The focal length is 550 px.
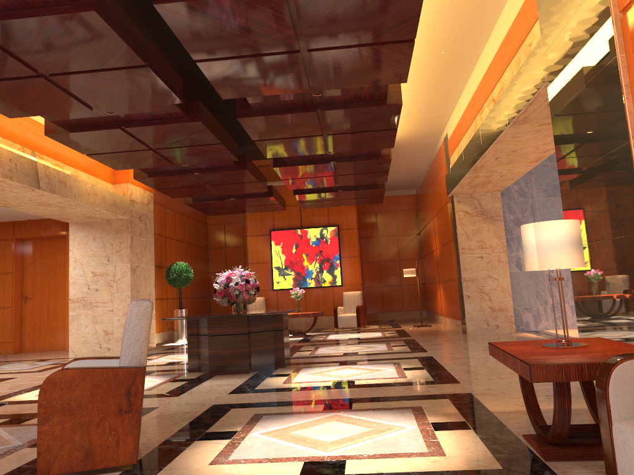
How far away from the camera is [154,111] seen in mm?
7031

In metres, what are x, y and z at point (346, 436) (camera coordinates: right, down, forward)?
(0.19, 1.44, 3.58)

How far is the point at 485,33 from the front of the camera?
7.17 metres

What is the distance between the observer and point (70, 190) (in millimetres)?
9112

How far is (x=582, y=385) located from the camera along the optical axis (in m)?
3.41

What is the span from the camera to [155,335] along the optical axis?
12331 mm

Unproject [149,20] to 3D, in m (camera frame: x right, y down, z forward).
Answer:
(-1.92, -2.25, 6.30)

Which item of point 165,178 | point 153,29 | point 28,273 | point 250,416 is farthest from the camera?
point 28,273

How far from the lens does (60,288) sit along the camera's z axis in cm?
1305

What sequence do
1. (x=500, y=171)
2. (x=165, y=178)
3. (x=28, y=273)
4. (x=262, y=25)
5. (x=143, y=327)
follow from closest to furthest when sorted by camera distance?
1. (x=143, y=327)
2. (x=262, y=25)
3. (x=500, y=171)
4. (x=165, y=178)
5. (x=28, y=273)

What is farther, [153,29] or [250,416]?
[153,29]

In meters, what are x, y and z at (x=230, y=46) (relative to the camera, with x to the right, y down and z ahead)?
(-0.81, -1.59, 5.14)

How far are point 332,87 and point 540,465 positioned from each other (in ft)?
15.0

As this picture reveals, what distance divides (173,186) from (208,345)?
494 centimetres

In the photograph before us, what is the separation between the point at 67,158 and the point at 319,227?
7574 millimetres

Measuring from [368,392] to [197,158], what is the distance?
5.32 meters

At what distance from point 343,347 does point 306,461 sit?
21.1ft

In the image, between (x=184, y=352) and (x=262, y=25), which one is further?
(x=184, y=352)

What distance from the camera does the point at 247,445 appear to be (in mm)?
3500

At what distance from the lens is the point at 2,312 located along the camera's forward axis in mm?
12711

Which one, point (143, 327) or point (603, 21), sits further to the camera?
point (603, 21)

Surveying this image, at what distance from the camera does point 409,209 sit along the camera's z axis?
1786 centimetres

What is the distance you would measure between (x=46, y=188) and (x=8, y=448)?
5.43 m
